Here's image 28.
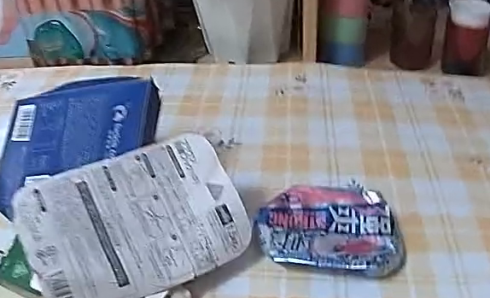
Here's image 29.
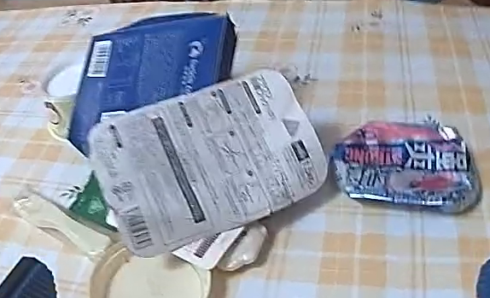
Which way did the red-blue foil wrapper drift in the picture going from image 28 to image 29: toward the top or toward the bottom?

toward the top

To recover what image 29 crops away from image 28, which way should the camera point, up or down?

up

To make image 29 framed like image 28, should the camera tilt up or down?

up

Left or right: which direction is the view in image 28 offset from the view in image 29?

right

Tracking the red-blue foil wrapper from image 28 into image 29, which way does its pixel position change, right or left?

right

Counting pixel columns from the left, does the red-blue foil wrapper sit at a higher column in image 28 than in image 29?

no

